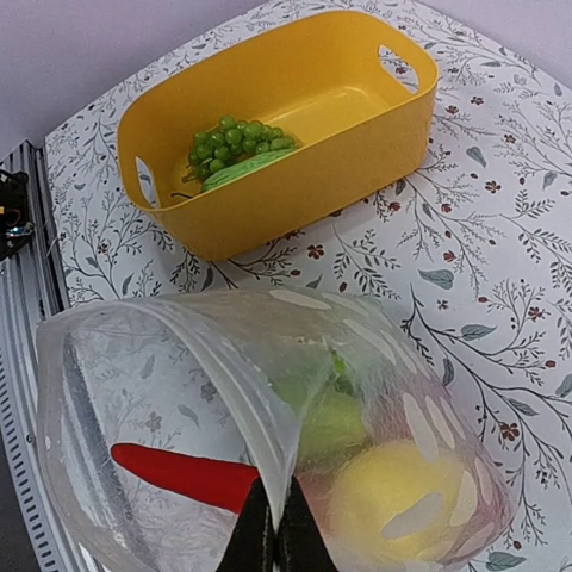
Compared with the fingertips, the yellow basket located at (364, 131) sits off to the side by 8 cm right.
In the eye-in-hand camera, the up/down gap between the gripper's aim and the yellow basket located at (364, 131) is 7 cm up.
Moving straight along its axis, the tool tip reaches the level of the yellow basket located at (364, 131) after 27 cm.
